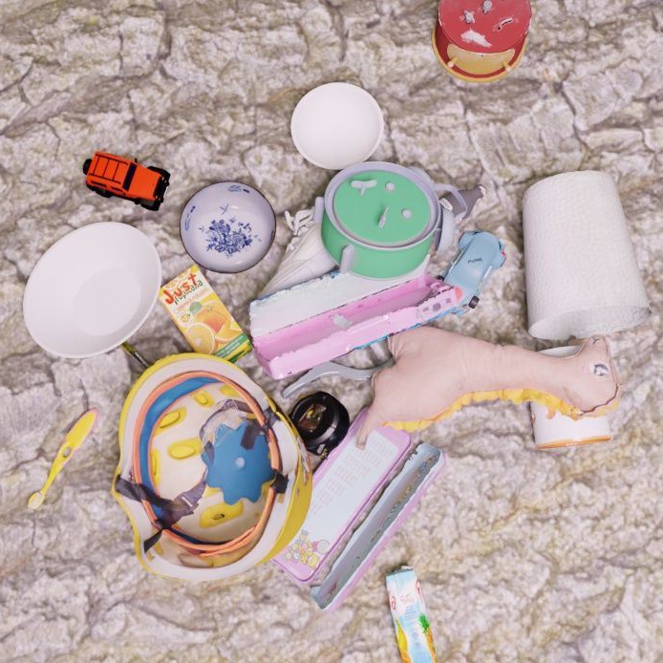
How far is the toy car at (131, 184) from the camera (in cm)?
105.7
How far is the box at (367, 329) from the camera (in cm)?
96.9
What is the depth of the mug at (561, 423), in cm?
98.2
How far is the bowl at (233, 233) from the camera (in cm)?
104.4
